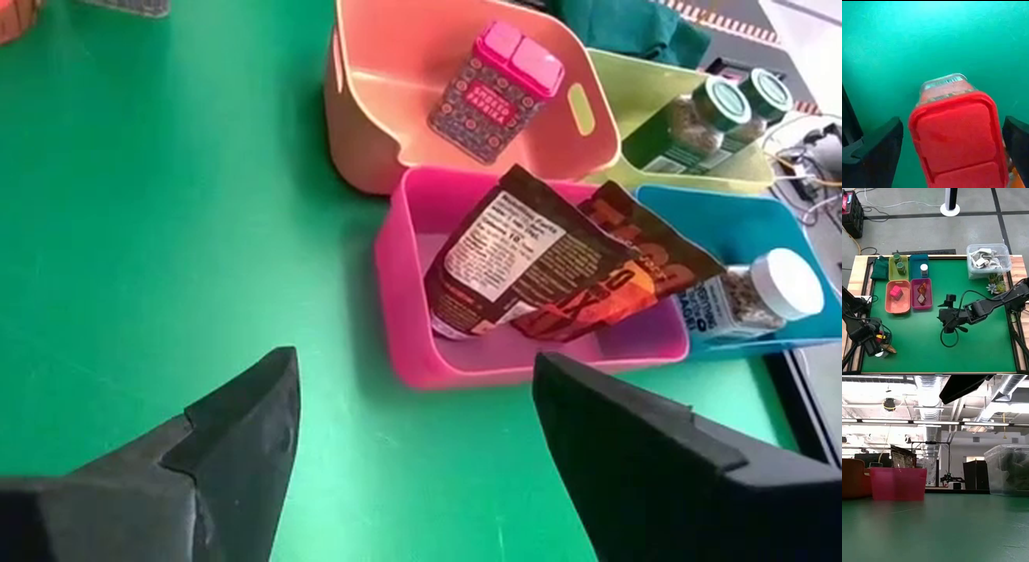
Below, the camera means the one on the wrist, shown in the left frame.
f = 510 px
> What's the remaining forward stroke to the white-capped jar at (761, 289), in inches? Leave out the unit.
7.6
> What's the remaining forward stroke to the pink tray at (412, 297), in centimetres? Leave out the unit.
15.8
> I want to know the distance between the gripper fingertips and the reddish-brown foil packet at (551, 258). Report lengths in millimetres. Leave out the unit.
183
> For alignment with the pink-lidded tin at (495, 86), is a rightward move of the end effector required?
yes
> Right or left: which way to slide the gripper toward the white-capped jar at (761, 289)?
right
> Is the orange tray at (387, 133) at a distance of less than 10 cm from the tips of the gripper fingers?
no
